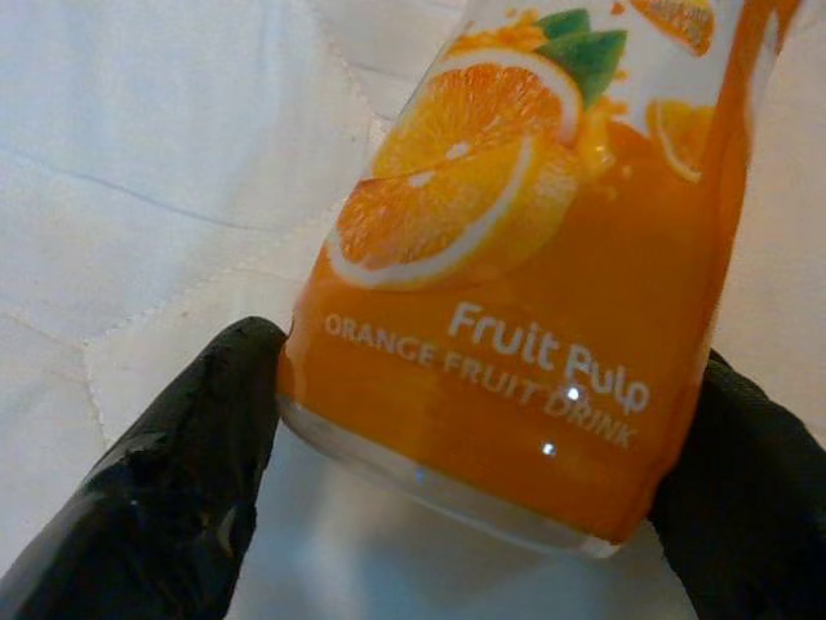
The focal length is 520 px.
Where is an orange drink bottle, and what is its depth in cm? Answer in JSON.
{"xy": [542, 258], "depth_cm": 6.6}
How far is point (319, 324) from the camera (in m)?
0.074
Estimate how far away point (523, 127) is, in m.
0.072
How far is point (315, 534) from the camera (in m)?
0.095
